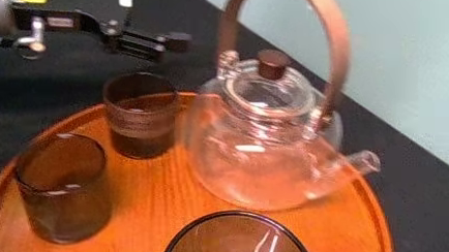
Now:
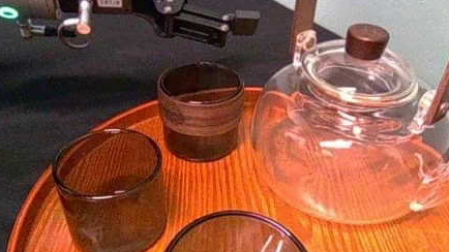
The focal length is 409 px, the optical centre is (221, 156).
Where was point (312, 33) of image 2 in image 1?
[234, 53]
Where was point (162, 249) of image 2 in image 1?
[108, 233]
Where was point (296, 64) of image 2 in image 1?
[220, 77]
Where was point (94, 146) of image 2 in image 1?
[49, 148]
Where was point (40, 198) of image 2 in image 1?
[0, 192]
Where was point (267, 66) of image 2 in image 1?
[204, 71]
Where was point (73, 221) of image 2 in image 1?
[32, 212]
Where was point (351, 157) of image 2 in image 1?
[262, 158]
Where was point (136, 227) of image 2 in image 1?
[85, 216]
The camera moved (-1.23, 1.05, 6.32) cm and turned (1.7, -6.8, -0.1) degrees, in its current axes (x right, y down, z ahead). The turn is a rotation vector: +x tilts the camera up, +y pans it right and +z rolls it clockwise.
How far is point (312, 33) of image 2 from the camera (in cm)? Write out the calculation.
Same point in image 1: (234, 53)
Lens distortion: small
Without the rotation = (234, 53) rotated by (-1.7, 6.8, 0.1) degrees = (283, 65)
Shift in y = 65 − 33 = 32 px
Pixels from centre = 65 − 156 = -91 px
Depth = (focal length × move down − pixels from centre × move ahead) ÷ shift = (409 × 1.05 − (-91) × 6.32) ÷ 32 = (429.45 − (-575.12)) ÷ 32 = 1004.57 ÷ 32 = 31.4 cm
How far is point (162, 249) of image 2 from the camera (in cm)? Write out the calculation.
Same point in image 1: (108, 233)
Lens distortion: small
Without the rotation = (108, 233) rotated by (-1.7, 6.8, 0.1) degrees = (158, 243)
Shift in y = 243 − 249 = -6 px, too small to triangulate
Estimated depth ≈ 27.2 cm
